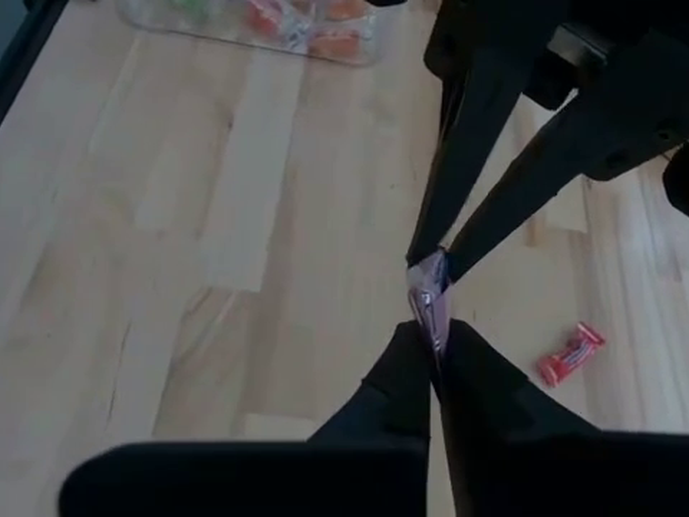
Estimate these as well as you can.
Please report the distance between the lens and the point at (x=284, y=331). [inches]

12.5 in.

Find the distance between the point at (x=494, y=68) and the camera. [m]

0.116 m.

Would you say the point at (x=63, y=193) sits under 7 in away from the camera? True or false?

False.

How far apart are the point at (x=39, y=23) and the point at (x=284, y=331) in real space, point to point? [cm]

31.4 cm.

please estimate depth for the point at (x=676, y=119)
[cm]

11.4 cm.

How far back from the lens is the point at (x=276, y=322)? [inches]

12.6 in.

